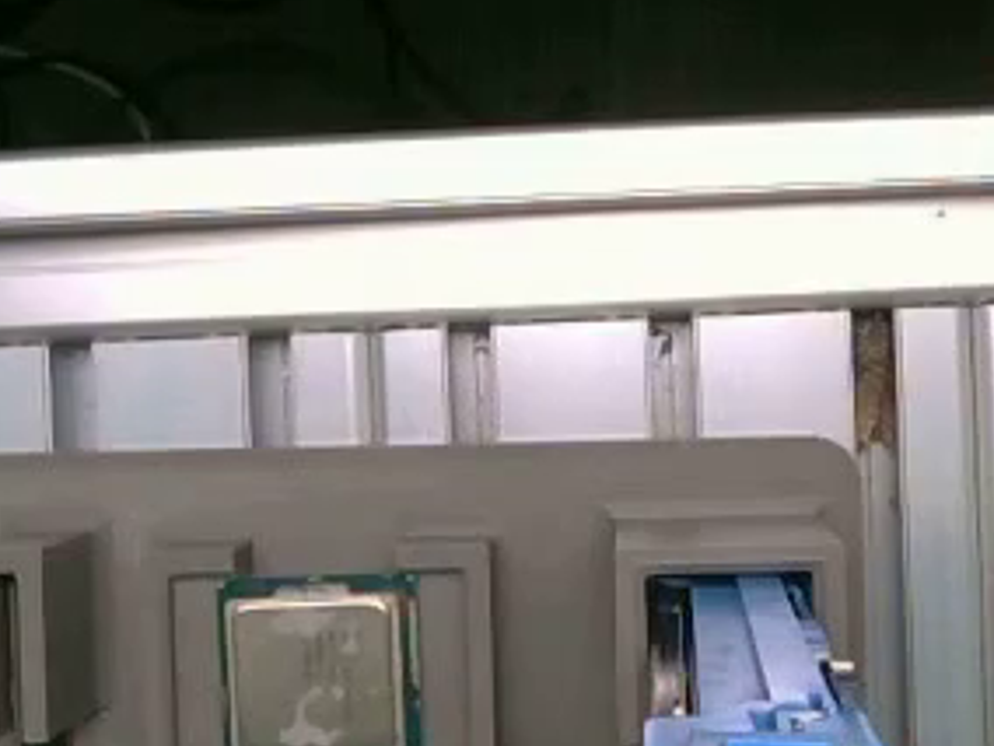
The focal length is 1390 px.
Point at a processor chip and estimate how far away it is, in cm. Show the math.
Pixel: (320, 660)
Edges: (226, 678), (415, 673)
Apparent size = √((415 − 226)² + (678 − 673)²) = 189 px
True size ≈ 3.5 cm
Distance from the camera = focal length × true size ÷ apparent size = 1390 × 3.5 ÷ 189 = 25.7 cm
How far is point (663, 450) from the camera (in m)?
0.267
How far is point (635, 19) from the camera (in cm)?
110.0
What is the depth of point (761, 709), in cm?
16.0
